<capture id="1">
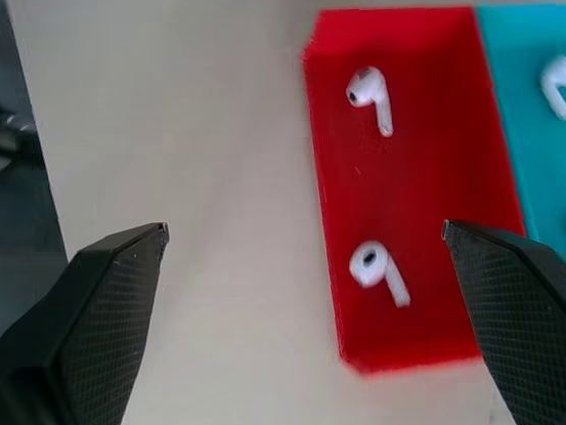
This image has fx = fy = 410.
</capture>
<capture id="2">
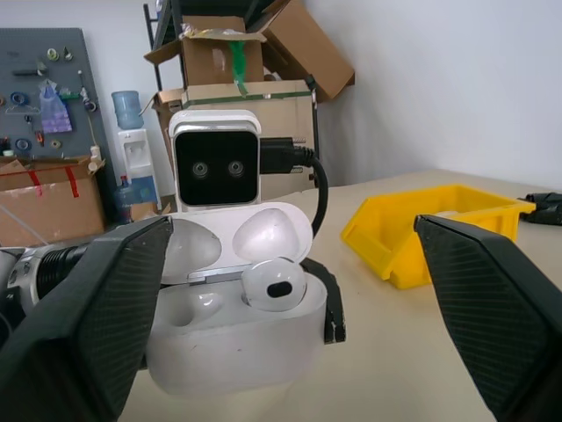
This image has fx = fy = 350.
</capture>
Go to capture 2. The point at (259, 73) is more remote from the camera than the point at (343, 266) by 64.8 cm.
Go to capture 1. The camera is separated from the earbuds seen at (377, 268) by 21.9 cm.
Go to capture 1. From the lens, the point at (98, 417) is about 6.6 cm away.
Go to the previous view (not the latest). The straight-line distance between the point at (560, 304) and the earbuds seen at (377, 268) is 15.8 cm.
